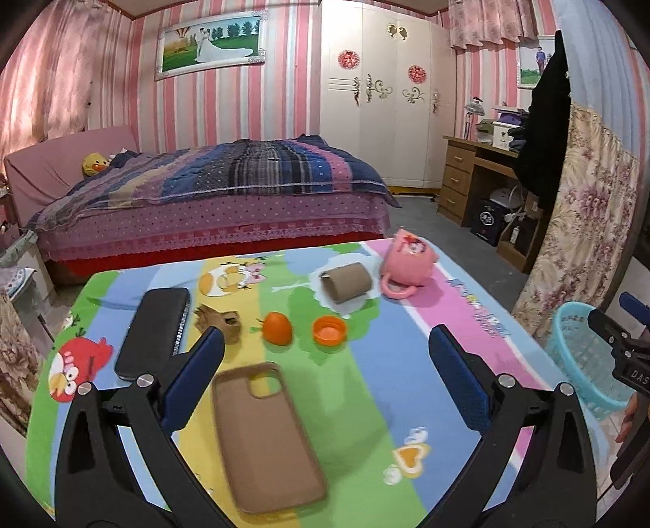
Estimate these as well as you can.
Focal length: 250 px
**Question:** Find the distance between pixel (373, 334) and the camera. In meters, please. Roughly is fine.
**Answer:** Approximately 0.29 m.

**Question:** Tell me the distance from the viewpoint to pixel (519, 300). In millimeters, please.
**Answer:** Estimated at 734 mm.

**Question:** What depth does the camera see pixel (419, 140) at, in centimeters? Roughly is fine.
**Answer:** Depth: 236 cm.

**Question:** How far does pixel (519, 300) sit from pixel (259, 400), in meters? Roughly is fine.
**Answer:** roughly 0.96 m

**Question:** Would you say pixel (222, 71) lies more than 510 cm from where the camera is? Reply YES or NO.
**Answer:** NO

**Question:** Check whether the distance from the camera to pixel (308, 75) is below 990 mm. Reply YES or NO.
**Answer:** NO

